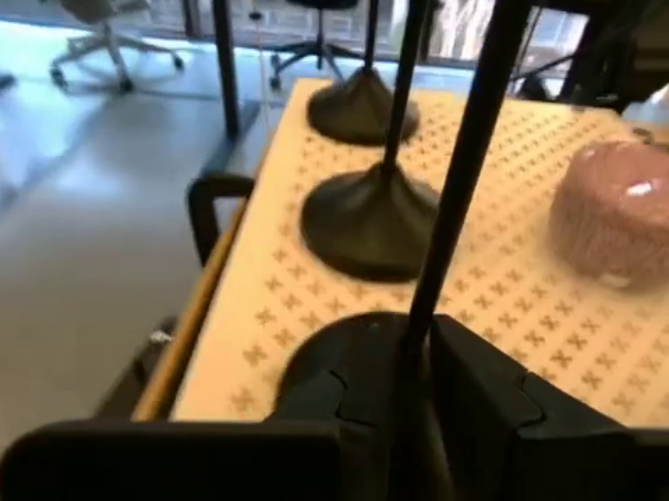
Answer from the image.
Along the camera's viewing axis, point (531, 269) is 0.2 metres out.
Comparing point (149, 240) with point (576, 306), the nearer to the camera is point (576, 306).
Checking point (3, 297) against point (98, 375), the farther from the camera turns out to be point (3, 297).
In camera coordinates, point (172, 142) has a depth of 2.2 metres.
